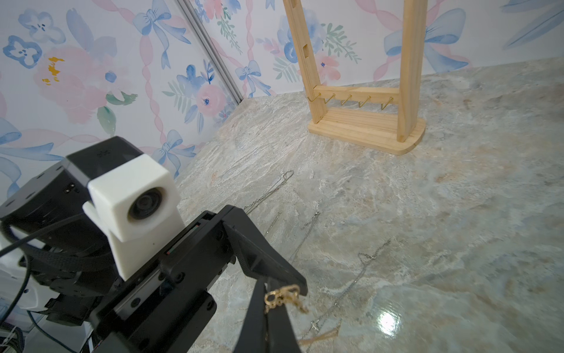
For my depth test, please say which of the spot at pixel column 434, row 168 and the spot at pixel column 498, row 34 is the farther object. Answer in a sentence.
Answer: The more distant is the spot at pixel column 498, row 34.
For my depth test, please say which of the spot at pixel column 75, row 89 and the spot at pixel column 404, row 281 is the farther object. Answer in a sentence.
Answer: The more distant is the spot at pixel column 75, row 89.
For my depth test, please say which of the spot at pixel column 457, row 291 and the spot at pixel column 487, row 156 is the farther object. Answer in a sentence.
Answer: The more distant is the spot at pixel column 487, row 156.
Please report the distance between the lens and the spot at pixel column 352, row 313. Answer in a sentence.
Answer: I'd say 10.3 inches.
What distance is there between the spot at pixel column 404, row 281 and the spot at pixel column 498, row 34? Tell me briefly.
Answer: Looks like 19.1 inches.
Estimate how far the spot at pixel column 75, row 89 lies from the spot at pixel column 352, row 313 in the physical scene. Tell me briefly.
Answer: About 32.1 inches, straight-line.
